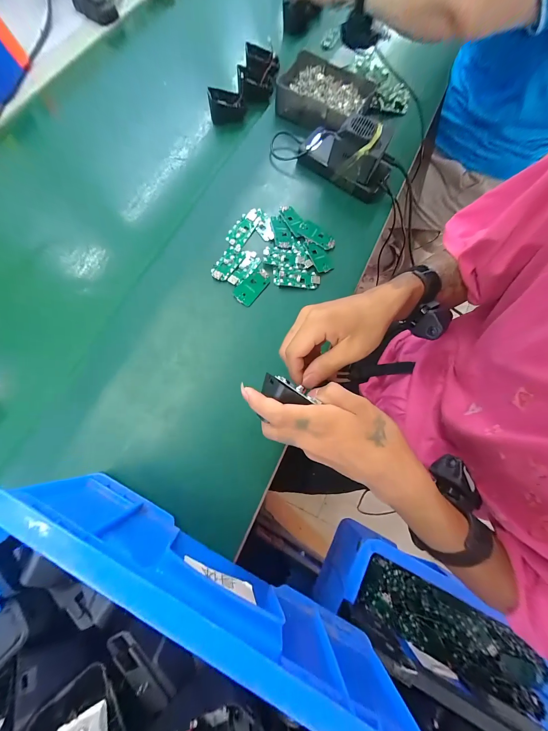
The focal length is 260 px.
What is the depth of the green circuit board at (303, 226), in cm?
42.3
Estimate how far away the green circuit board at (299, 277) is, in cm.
40.2
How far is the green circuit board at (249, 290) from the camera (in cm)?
39.3
